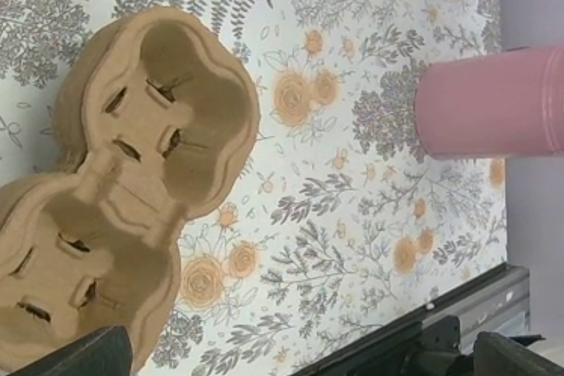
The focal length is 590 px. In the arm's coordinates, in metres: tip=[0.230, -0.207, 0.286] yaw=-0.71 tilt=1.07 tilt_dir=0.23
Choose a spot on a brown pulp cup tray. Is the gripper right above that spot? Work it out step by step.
Brown pulp cup tray: at (70, 254)
Spot straight below the gripper: (6, 283)
Error right in the picture ≈ 0.049 m
Error up in the picture ≈ 0.010 m
Picture right, in the arm's axes = (cos(yaw), sin(yaw)) = (cos(-0.71), sin(-0.71)) = (0.758, -0.652)
Picture up, in the arm's axes = (-sin(yaw), cos(yaw)) = (0.652, 0.758)
Move = error right · picture right + error up · picture up = 0.049 · (0.758, -0.652) + 0.010 · (0.652, 0.758) = (0.044, -0.024) m
Target = tip + move = (0.230, -0.207) + (0.044, -0.024) = (0.274, -0.231) m
Length of the move = √(0.044² + (-0.024)²) = 0.050 m
Lined up (within 0.02 m)? 0.050 ≥ 0.02, so no
